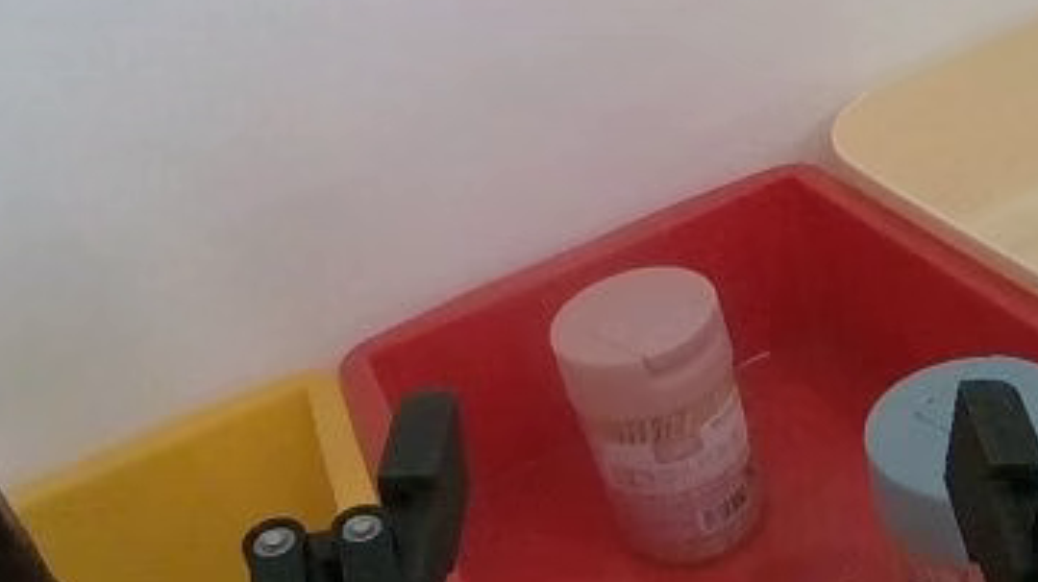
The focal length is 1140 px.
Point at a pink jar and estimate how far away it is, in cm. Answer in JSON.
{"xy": [658, 410], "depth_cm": 32.3}
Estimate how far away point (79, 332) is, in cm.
34.4
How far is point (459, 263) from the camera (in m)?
0.397
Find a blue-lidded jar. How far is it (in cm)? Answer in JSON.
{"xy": [909, 450], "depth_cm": 25.6}
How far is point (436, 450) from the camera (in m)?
0.163
